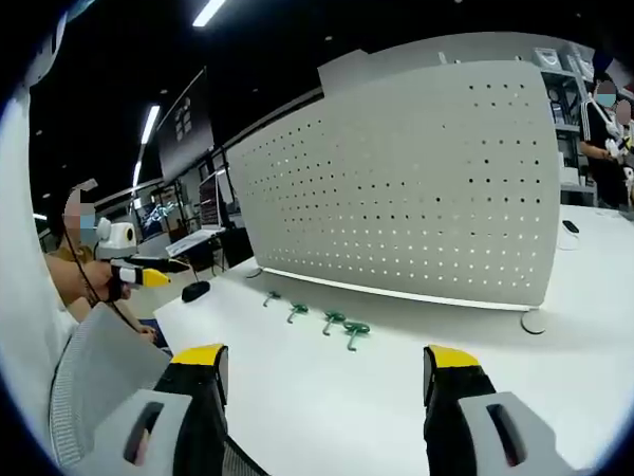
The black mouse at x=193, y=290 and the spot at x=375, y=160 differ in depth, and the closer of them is the spot at x=375, y=160.
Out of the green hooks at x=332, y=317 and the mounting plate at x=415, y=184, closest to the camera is the mounting plate.
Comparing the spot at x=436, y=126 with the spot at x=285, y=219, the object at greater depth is the spot at x=285, y=219.
